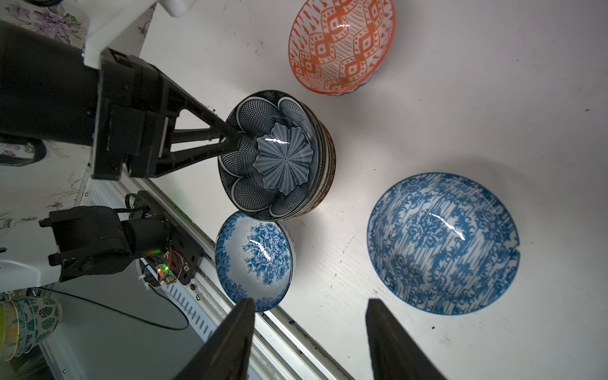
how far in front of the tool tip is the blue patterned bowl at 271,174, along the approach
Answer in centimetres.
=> 16.0 cm
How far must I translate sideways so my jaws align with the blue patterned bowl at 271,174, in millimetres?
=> 40 mm left
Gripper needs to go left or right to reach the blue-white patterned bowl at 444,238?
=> Right
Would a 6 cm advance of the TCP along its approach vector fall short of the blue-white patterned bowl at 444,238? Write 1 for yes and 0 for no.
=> 1
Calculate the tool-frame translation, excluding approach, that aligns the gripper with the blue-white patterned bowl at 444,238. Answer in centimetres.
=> 14.6 cm right, then 5.7 cm down
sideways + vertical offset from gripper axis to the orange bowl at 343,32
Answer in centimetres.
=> 4.5 cm right, then 13.3 cm up
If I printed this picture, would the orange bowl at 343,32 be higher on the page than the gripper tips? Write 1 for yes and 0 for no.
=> 1
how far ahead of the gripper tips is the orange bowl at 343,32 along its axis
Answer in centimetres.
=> 26.0 cm
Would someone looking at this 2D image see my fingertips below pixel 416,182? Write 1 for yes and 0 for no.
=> 1
